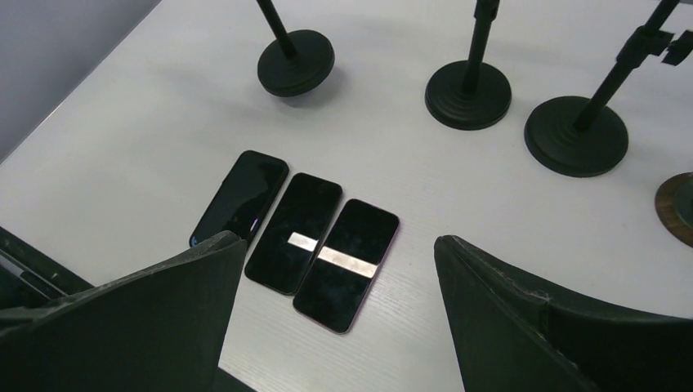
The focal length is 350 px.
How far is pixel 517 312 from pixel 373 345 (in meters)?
0.311

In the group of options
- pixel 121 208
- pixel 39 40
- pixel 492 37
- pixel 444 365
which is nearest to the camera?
pixel 444 365

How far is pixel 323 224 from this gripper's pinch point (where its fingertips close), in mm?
274

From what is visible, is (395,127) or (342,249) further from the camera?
(395,127)

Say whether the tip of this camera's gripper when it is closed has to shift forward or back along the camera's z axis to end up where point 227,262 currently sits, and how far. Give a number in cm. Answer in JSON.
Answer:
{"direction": "back", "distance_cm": 2.1}

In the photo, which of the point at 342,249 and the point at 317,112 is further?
the point at 317,112

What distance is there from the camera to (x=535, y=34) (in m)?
0.515

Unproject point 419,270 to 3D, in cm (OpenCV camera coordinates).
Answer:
(8.4, 8.4, 38.9)

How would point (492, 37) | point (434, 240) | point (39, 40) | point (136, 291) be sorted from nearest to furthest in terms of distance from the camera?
point (136, 291), point (434, 240), point (492, 37), point (39, 40)

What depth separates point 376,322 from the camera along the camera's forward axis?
37.2cm

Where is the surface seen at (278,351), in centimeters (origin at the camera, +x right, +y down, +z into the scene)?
(-7.0, 16.7, 37.4)

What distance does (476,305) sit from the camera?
0.104m

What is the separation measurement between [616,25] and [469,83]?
252 millimetres

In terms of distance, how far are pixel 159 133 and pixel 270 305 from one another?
328 millimetres

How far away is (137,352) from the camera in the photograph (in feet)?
0.237

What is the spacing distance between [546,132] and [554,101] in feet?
0.174

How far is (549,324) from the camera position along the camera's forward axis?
0.068 meters

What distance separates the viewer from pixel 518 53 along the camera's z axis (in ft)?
1.655

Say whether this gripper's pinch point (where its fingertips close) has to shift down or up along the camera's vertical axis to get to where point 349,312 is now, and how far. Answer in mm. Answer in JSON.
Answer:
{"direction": "down", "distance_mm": 107}

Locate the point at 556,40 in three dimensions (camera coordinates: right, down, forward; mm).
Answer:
(307, -223, 504)

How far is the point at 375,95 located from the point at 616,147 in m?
0.302

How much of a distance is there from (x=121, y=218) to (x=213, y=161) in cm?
14.6

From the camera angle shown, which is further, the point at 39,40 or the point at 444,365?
the point at 39,40

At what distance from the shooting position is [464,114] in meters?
0.456

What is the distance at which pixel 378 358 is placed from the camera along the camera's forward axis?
1.171 ft

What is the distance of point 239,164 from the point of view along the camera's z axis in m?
0.477

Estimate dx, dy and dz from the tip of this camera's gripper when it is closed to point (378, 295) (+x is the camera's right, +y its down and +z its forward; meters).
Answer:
(0.041, 0.091, 0.234)
